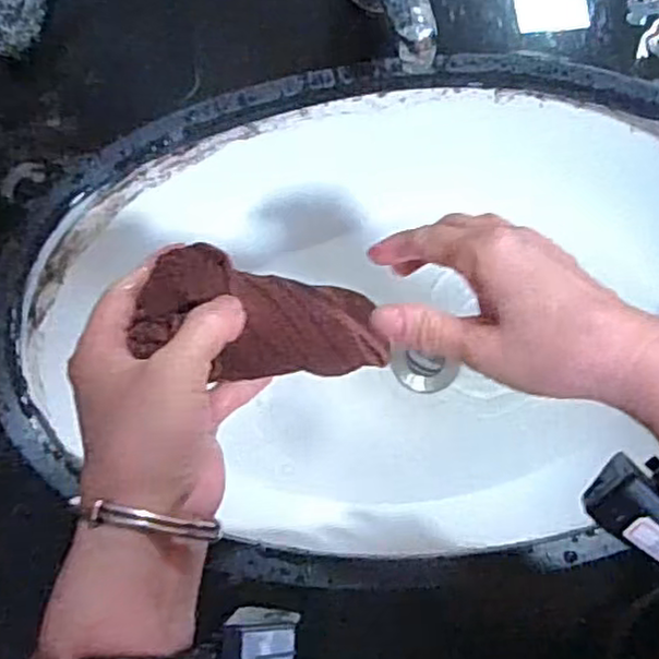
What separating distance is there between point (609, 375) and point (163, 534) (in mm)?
186

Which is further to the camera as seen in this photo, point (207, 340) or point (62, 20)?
point (62, 20)

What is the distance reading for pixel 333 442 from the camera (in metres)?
0.578

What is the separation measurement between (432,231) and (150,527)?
6.90 inches

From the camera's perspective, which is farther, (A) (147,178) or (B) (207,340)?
(A) (147,178)

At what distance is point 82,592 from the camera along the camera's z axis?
0.282 meters

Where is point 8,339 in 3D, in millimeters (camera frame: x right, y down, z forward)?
(-192, 6, 470)

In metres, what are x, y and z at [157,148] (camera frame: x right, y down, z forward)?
(-0.111, -0.120, 0.498)

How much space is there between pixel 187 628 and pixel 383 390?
0.313m

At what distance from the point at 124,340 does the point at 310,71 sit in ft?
0.806

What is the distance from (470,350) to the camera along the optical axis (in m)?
0.314

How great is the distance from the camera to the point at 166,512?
295 millimetres

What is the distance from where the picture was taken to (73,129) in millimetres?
496

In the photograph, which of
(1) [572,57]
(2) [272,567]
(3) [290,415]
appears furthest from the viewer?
(3) [290,415]

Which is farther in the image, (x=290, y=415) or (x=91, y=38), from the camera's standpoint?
(x=290, y=415)

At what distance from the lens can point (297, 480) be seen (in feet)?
1.852

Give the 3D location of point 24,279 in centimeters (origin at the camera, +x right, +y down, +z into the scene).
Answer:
(-18.6, -3.1, 47.8)

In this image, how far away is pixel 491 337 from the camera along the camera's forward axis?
1.015 feet

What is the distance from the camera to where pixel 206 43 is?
0.507 m

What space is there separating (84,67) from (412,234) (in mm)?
280

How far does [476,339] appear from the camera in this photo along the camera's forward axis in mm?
312

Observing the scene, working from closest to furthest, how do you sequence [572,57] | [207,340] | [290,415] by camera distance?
[207,340] < [572,57] < [290,415]

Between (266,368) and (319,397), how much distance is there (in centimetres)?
23.4
